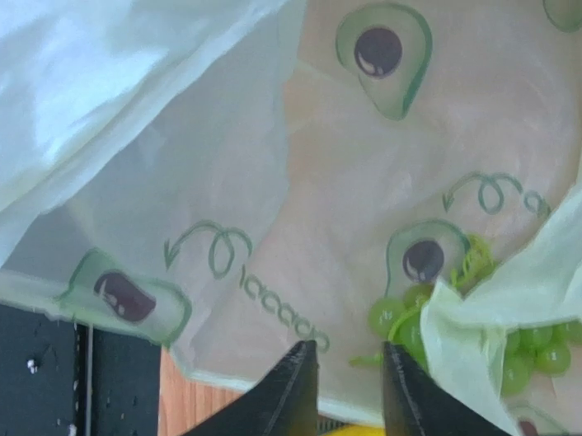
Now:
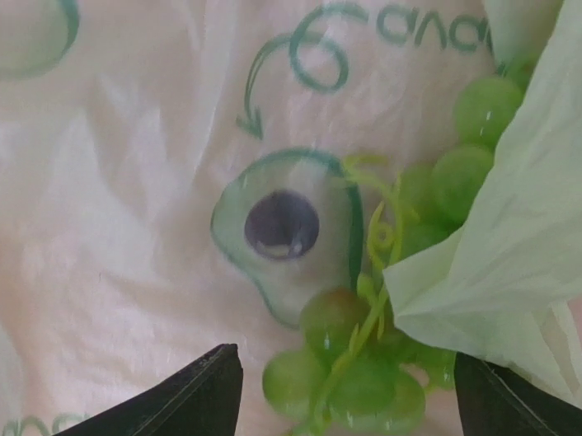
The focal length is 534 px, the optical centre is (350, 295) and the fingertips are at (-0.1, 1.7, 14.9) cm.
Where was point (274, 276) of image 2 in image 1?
[399, 283]
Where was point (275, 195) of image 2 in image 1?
[431, 242]
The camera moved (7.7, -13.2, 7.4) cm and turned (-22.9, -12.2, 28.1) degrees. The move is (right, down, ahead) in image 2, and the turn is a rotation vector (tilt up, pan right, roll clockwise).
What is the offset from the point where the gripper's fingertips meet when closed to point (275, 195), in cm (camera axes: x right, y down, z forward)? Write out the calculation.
In image 1: (431, 242)
Lens distortion: small
Without the rotation = (431, 242) rotated by (22.9, 12.2, -28.1) degrees = (469, -70)
Disparity in y = -70 - 195 = -265 px
Pixels from centre = -70 - 295 = -365 px
Depth = (focal length * move down - pixels from centre * move ahead) / disparity = (534 * (-13.2) - (-365) * 7.4) / (-265) = (-7048.8 - (-2701)) / (-265) = -4347.8 / (-265) = 16.4 cm
Right of the camera = (x - centre x) * depth / focal length = (275 - 350) * 16.4 / 534 = -2.3 cm
Down from the camera = (y - centre y) * depth / focal length = (195 - 295) * 16.4 / 534 = -3.1 cm
Offset = (right, down, depth) - fingertips = (-2.3, -3.1, 16.4) - (-0.1, 1.7, 14.9) = (-2.2, -4.8, 1.5) cm
Between the fingers? no
